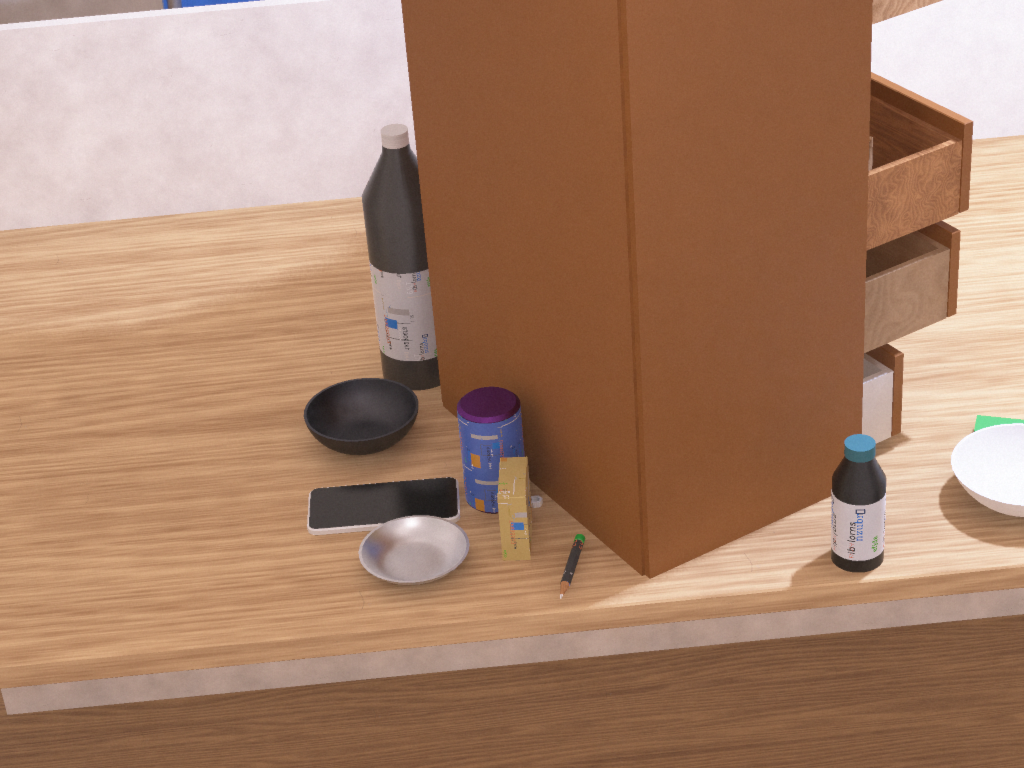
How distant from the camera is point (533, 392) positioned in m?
2.193

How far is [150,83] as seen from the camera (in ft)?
9.026

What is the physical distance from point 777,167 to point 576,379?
0.982ft

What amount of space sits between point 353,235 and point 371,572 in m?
0.755

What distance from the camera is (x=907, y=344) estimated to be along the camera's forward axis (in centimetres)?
245.3

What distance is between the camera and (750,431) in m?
2.102

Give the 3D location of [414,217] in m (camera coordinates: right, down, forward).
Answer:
(-0.107, -0.183, 2.323)

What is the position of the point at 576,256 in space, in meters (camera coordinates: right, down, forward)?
(0.061, -0.121, 2.010)

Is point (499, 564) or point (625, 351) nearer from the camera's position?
point (625, 351)

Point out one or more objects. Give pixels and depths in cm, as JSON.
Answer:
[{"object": "can", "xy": [488, 441], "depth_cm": 217.3}, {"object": "bottle", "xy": [400, 264], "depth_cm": 235.2}]

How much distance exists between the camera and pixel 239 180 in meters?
2.835

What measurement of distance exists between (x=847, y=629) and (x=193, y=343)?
1267 mm

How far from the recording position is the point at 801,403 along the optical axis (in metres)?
2.125

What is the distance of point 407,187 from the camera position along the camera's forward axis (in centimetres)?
231.5

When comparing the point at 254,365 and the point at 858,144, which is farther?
the point at 254,365

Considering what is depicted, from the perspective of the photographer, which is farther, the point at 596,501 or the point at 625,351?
the point at 596,501

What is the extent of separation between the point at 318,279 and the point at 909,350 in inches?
29.43

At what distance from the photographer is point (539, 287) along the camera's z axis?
2099mm
